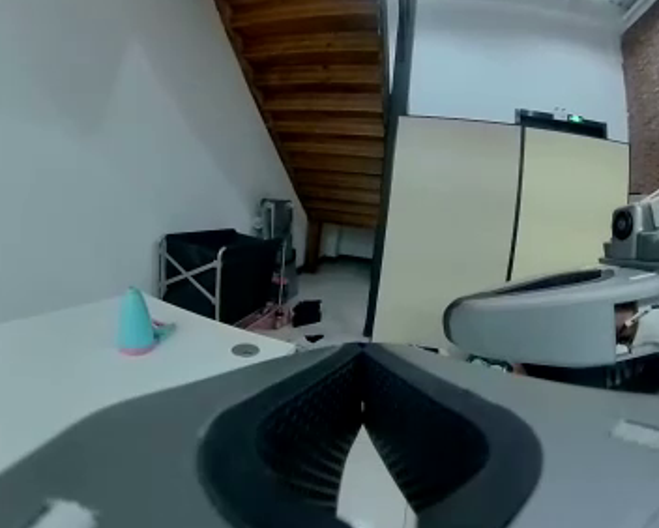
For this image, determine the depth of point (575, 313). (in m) 0.095
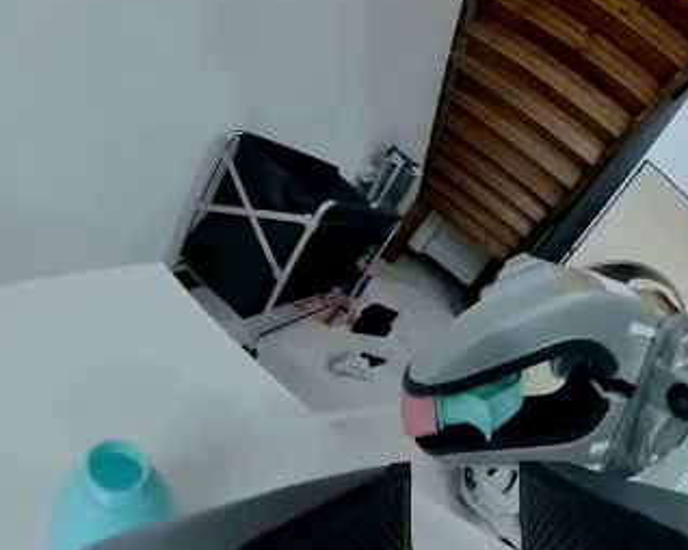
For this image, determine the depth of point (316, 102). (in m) 1.474
